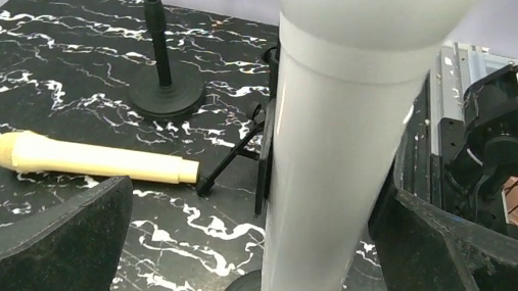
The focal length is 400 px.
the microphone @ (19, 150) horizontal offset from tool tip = 261 mm to the left
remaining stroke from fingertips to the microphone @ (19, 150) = 192 mm
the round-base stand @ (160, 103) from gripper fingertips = 413 mm
